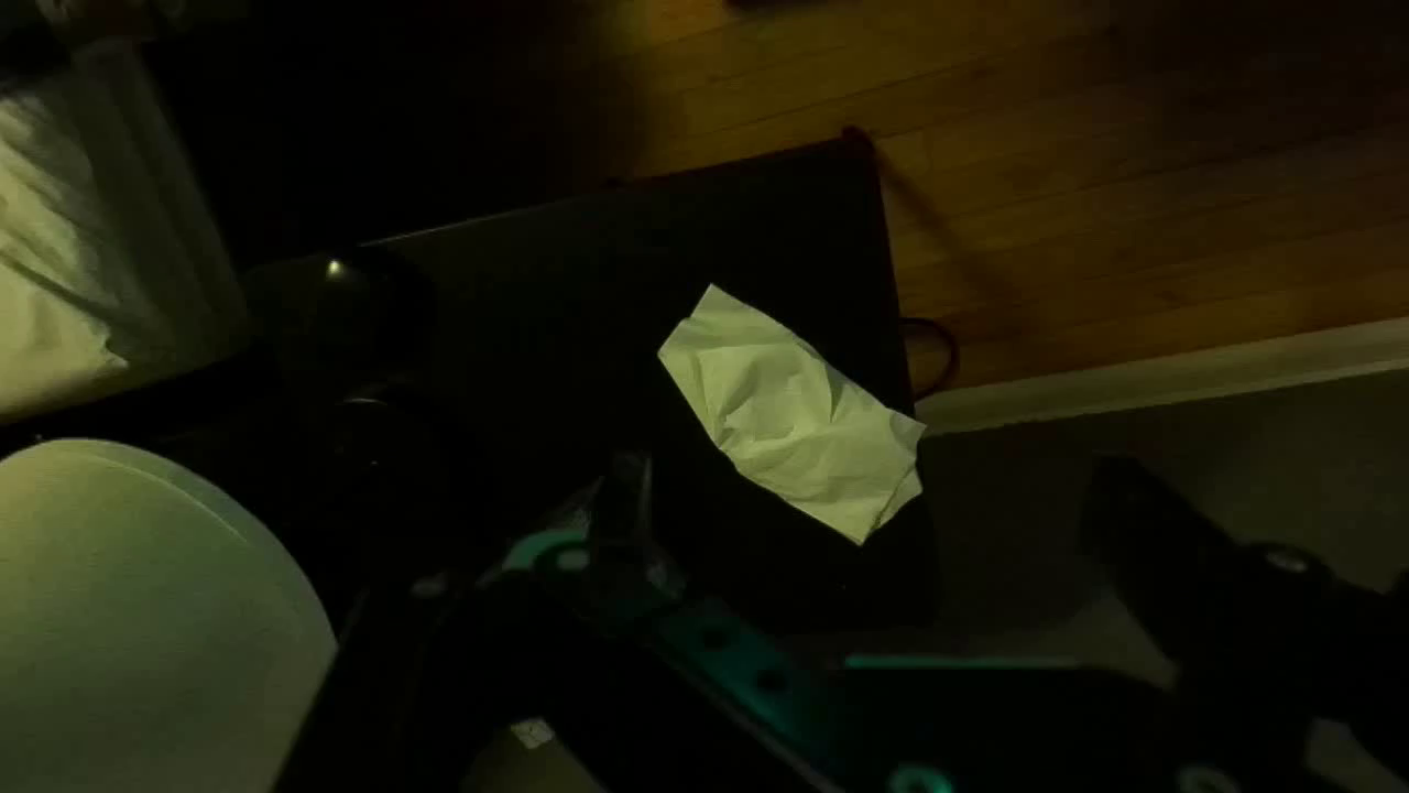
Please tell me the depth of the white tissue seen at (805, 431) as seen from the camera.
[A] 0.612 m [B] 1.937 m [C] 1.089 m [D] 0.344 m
A
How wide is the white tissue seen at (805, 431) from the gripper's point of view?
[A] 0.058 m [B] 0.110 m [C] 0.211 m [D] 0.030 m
B
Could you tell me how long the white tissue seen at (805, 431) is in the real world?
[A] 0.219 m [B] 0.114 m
A
